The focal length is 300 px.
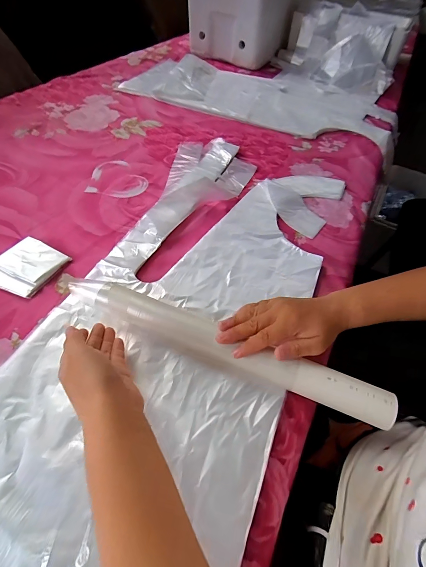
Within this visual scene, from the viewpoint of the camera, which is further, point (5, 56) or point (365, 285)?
point (5, 56)

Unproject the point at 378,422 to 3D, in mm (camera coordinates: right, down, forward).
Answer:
(174, 145, 315)

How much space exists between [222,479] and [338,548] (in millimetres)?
123

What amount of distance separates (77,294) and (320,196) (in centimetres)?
46.9

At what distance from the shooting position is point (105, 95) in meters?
0.780

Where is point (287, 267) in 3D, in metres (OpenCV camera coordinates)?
(0.117, -0.026, 0.457)

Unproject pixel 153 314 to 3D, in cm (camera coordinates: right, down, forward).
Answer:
(-7.2, 3.6, 37.2)

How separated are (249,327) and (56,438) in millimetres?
222

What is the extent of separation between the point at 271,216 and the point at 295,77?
0.703m

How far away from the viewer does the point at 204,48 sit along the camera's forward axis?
0.981 metres

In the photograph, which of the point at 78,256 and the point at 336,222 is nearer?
the point at 78,256

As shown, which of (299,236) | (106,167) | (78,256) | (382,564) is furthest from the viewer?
(106,167)

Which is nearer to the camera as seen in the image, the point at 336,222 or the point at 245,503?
the point at 245,503

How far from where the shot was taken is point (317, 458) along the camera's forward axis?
0.394 metres

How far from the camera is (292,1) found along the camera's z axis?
93.2 centimetres

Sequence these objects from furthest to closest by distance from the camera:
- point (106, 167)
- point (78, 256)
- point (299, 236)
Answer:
point (106, 167) > point (299, 236) > point (78, 256)

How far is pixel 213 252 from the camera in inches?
18.48

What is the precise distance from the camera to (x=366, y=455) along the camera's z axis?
33.9cm

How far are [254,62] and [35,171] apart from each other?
2.797 ft

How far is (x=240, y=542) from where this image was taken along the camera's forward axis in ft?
0.891

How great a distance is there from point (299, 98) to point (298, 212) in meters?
0.507

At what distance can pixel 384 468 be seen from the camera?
31.5 centimetres

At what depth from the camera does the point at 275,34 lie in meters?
0.934
